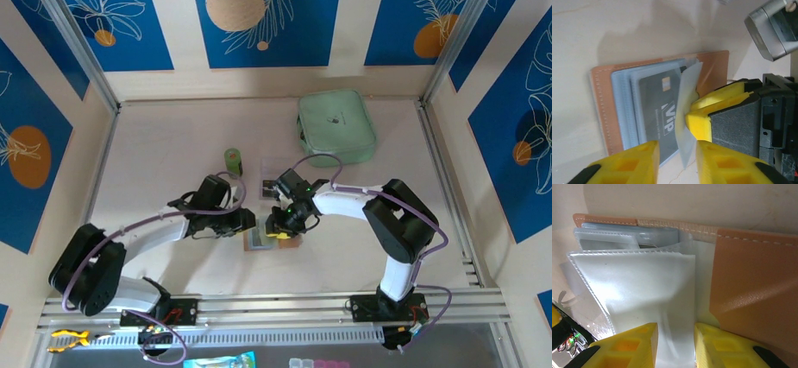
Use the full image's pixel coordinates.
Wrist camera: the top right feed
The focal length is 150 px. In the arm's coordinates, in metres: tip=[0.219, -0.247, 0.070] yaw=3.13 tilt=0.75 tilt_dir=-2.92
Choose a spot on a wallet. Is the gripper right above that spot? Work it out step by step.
Wallet: pixel (602, 115)
Where the gripper would land: (644, 124)
Offset right in the image ≈ -0.027 m
Offset up in the image ≈ 0.014 m
Image right, in the arm's axes = (cos(yaw), sin(yaw)) = (cos(3.13), sin(3.13)) = (-1.000, 0.012)
Image up, in the arm's axes = (-sin(yaw), cos(yaw)) = (-0.012, -1.000)
Move = offset right × image right + offset up × image up = -0.027 × (-1.000, 0.012) + 0.014 × (-0.012, -1.000) = (0.027, -0.014) m
Goal = tip + move = (0.219, -0.247) + (0.027, -0.014) = (0.246, -0.261) m
Length of the move = √(0.027² + (-0.014)²) = 0.030 m
Lined up (within 0.02 m)? 0.030 ≥ 0.02, so no
